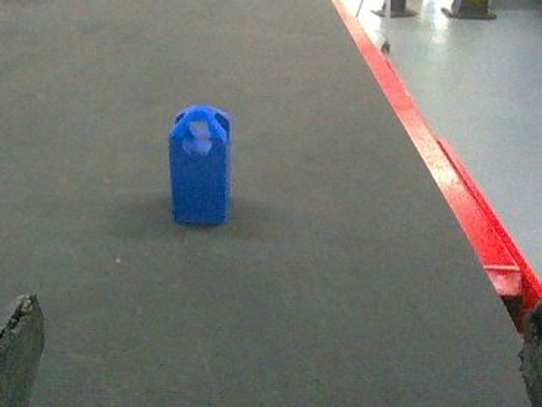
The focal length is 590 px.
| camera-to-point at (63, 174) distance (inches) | 22.0 |
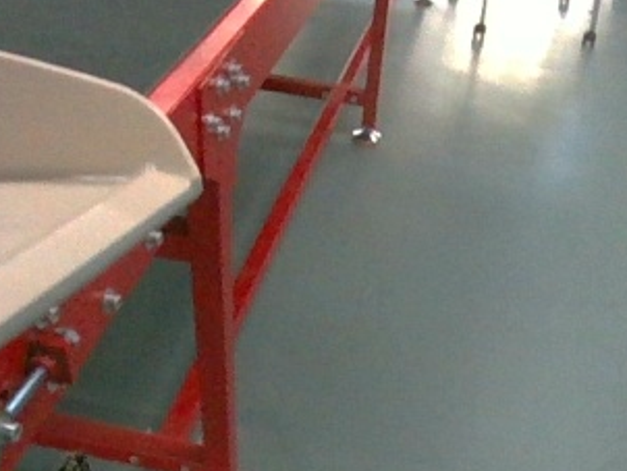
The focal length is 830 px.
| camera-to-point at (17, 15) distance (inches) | 35.8 |
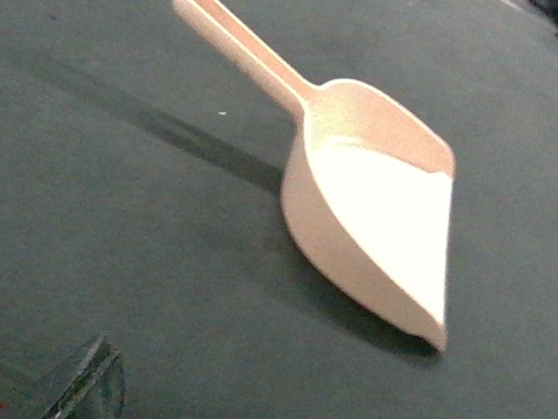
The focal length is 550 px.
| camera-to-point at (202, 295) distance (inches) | 13.3 |
